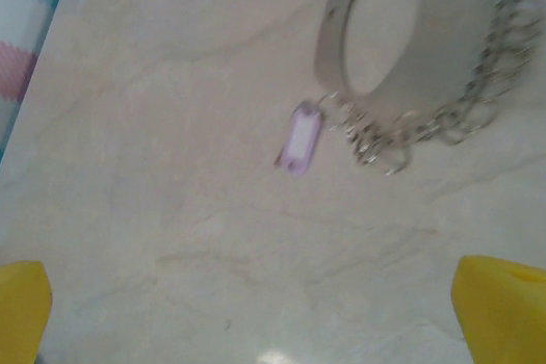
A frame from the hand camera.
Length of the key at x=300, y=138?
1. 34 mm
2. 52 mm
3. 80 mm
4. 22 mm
2
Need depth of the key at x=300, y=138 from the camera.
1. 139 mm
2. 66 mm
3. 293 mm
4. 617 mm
3
